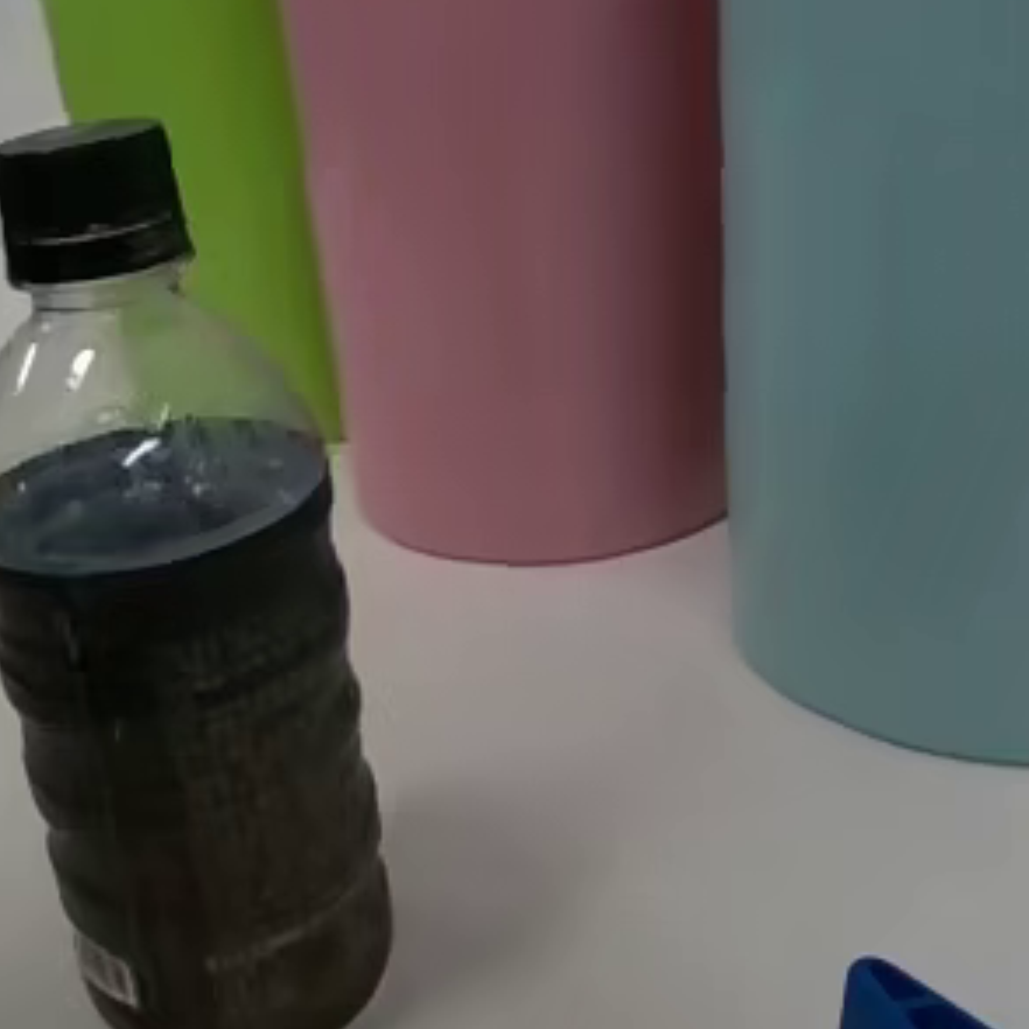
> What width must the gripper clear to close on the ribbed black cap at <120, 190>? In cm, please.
2.8
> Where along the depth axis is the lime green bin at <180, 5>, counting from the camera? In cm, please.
49.7
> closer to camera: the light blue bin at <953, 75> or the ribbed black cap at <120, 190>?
ribbed black cap
